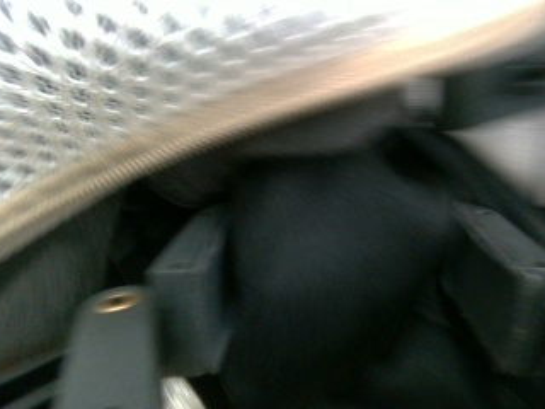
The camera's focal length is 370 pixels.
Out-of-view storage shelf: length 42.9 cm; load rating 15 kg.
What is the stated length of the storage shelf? 42.9 cm
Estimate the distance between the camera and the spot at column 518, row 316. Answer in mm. roughly 73mm
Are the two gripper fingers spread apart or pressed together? The two gripper fingers are spread apart.
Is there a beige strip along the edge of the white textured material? Yes, there is.
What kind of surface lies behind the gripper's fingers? Dark, fabric-like material
